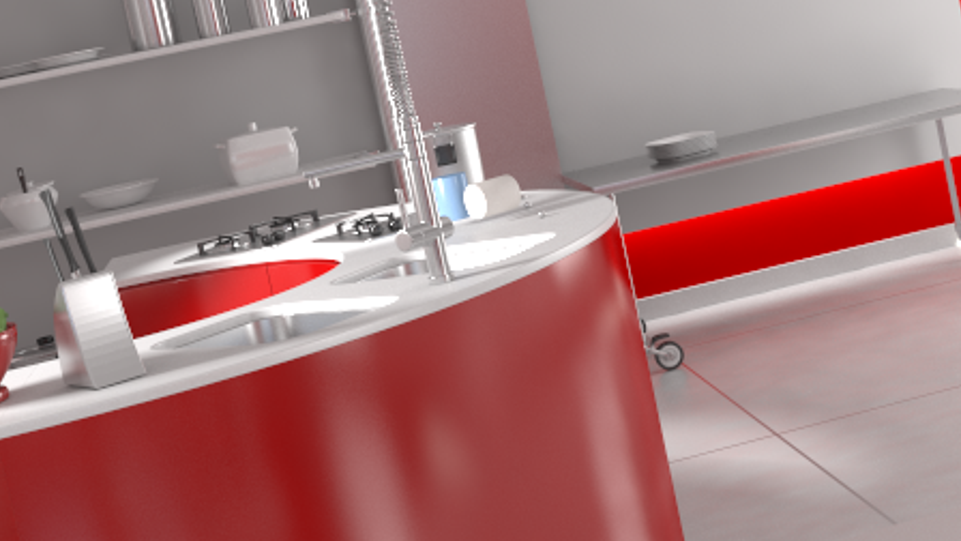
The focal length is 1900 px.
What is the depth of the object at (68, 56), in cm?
634.3
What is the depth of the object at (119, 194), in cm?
659.3
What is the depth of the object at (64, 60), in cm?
634.4
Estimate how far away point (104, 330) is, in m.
3.115
